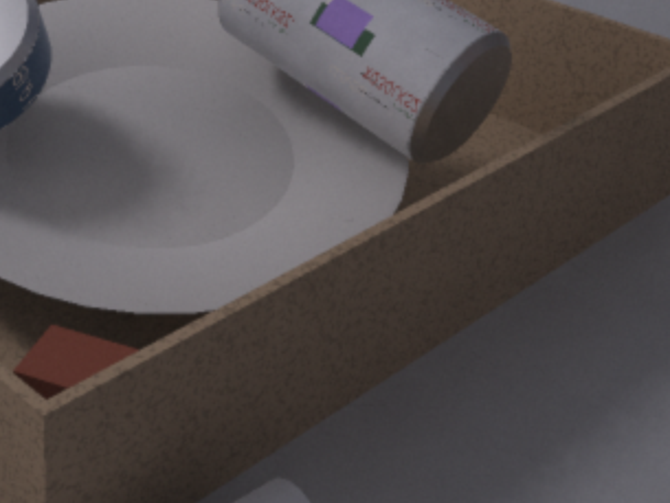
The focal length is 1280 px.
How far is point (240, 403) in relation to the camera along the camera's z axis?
44.6cm

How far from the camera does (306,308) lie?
453 mm

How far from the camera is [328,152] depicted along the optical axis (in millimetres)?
587

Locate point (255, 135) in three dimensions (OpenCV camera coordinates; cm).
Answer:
(-3.7, -5.4, 59.7)

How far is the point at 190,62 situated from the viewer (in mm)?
630

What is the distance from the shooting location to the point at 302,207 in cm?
55.9

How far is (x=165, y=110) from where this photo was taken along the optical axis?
0.602 metres

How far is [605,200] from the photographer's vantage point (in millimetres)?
613

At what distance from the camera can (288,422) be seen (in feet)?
1.565

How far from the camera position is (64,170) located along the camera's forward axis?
561 mm
